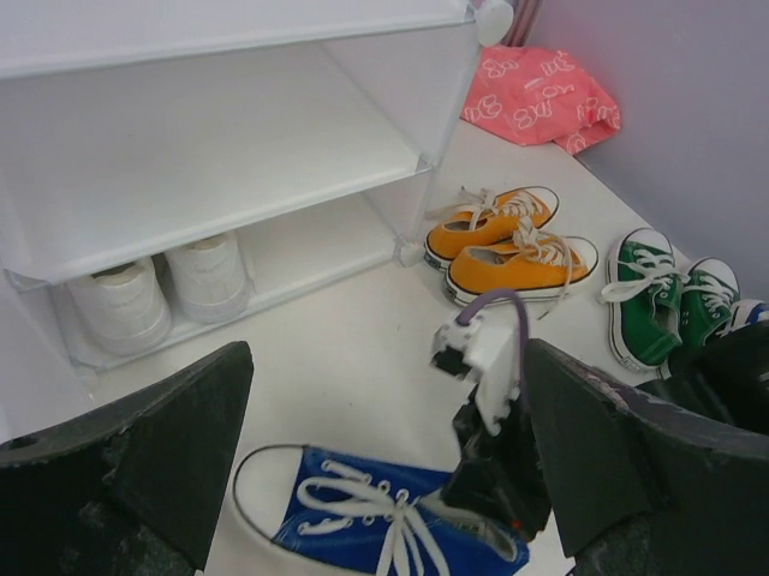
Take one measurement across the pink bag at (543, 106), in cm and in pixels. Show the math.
Real size ~ 17.0 cm
Endpoints: (537, 142), (553, 53)
Size in pixels = sqrt((553 - 537)**2 + (142 - 53)**2) = 90 px
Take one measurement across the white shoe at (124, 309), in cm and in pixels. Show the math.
Real size ~ 7.4 cm
Endpoints: (85, 324), (162, 296)
Size in pixels = sqrt((162 - 85)**2 + (324 - 296)**2) = 82 px
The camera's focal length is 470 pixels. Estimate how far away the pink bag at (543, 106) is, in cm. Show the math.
Depth = focal length * real size / size in pixels = 470 * 17.0 / 90 = 88.8 cm
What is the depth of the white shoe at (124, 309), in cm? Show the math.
Depth = focal length * real size / size in pixels = 470 * 7.4 / 82 = 42.4 cm
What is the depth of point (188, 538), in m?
0.105
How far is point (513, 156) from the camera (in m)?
0.829
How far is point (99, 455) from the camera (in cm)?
7.6
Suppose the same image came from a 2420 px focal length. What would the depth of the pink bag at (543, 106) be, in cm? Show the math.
Depth = focal length * real size / size in pixels = 2420 * 17.0 / 90 = 457.1 cm
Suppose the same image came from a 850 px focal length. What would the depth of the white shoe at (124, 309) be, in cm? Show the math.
Depth = focal length * real size / size in pixels = 850 * 7.4 / 82 = 76.7 cm
